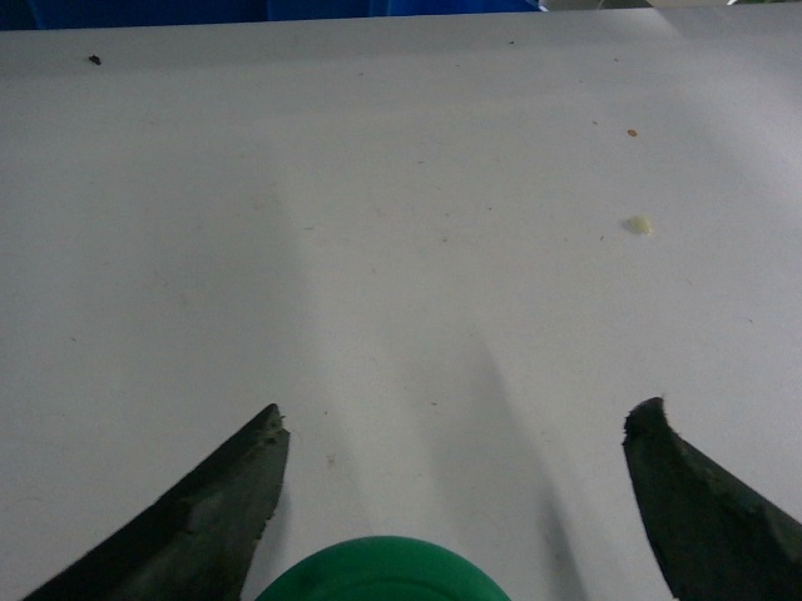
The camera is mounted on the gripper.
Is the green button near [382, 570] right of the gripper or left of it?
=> left
